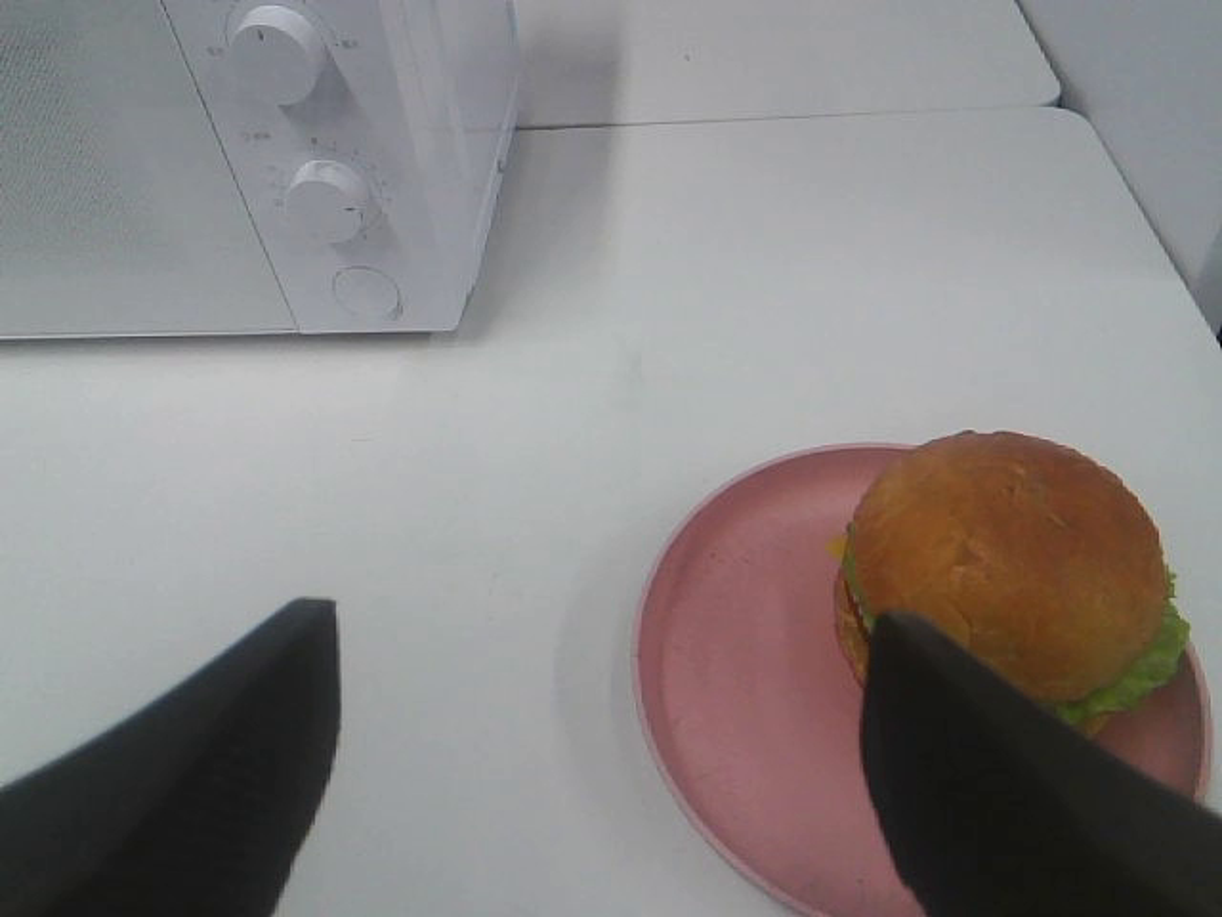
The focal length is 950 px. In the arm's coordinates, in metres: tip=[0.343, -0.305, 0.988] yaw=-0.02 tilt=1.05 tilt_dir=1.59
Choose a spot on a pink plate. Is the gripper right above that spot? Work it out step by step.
Pink plate: pixel (745, 667)
Spot straight below the gripper: below the image
Offset right in the image ≈ 0.041 m
Offset up in the image ≈ 0.116 m
Image right, in the arm's axes = (cos(yaw), sin(yaw)) = (cos(-0.02), sin(-0.02)) = (1.000, -0.020)
Image up, in the arm's axes = (-sin(yaw), cos(yaw)) = (0.020, 1.000)
Move = offset right × image right + offset up × image up = 0.041 × (1.000, -0.020) + 0.116 × (0.020, 1.000) = (0.043, 0.115) m
Goal = tip + move = (0.343, -0.305) + (0.043, 0.115) = (0.386, -0.190) m
Length of the move = √(0.043² + 0.115²) = 0.123 m
Lined up (within 0.02 m)? 0.123 ≥ 0.02, so no
